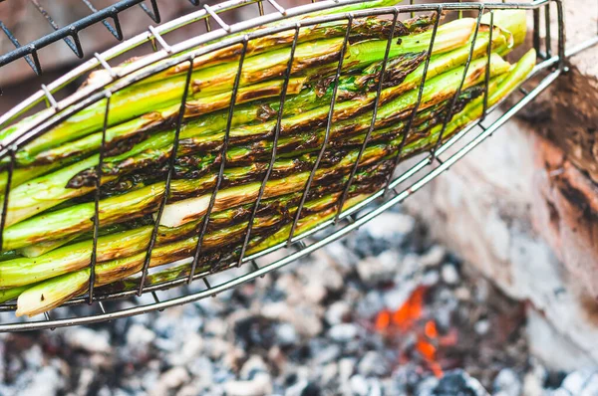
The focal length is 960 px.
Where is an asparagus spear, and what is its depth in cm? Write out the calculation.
Pixel: (302, 120)
Edge pixels: (69, 183), (505, 67)
Span in the image = √((505 - 69)² + (183 - 67)²) = 451 px
Actual span ≈ 18.6 cm
Distance from the camera = focal length · actual span / span in the image = 960 · 18.6 / 451 = 39.6 cm
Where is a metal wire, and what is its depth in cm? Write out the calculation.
Pixel: (222, 161)
Edge pixels: (192, 281), (246, 36)
Span in the image = √((246 - 192)² + (281 - 36)²) = 251 px
Actual span ≈ 10.2 cm
Distance from the camera = focal length · actual span / span in the image = 960 · 10.2 / 251 = 39.0 cm
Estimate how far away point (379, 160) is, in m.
0.43
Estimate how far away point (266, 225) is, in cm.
42.0
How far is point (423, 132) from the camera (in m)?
0.44
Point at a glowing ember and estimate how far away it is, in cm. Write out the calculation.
Pixel: (416, 328)
Edge pixels: (398, 309), (442, 375)
Span in the image = √((442 - 398)² + (375 - 309)²) = 79 px
Actual span ≈ 5.1 cm
Distance from the camera = focal length · actual span / span in the image = 960 · 5.1 / 79 = 62.0 cm
